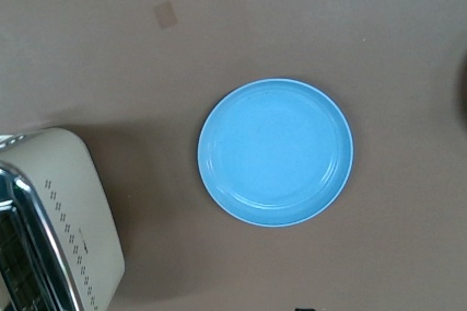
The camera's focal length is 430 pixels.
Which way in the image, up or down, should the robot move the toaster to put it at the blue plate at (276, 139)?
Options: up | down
up
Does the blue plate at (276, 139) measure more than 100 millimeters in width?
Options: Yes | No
Yes
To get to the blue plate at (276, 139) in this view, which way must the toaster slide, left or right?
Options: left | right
right
